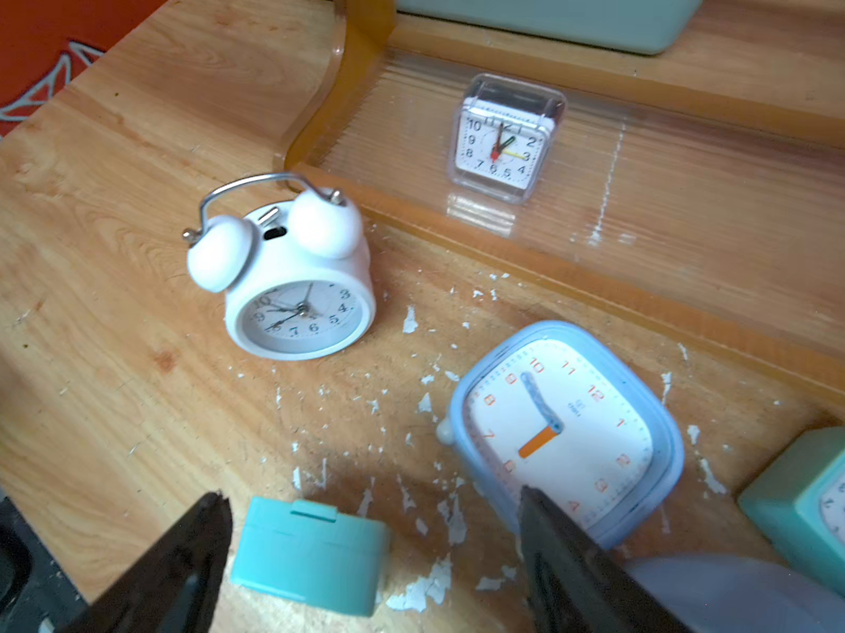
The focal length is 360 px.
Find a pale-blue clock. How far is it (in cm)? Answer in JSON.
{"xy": [567, 432], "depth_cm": 17.9}
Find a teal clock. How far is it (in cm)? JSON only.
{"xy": [309, 553], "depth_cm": 14.2}
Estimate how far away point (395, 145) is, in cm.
30.7
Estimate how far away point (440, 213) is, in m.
0.269
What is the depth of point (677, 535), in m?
0.178
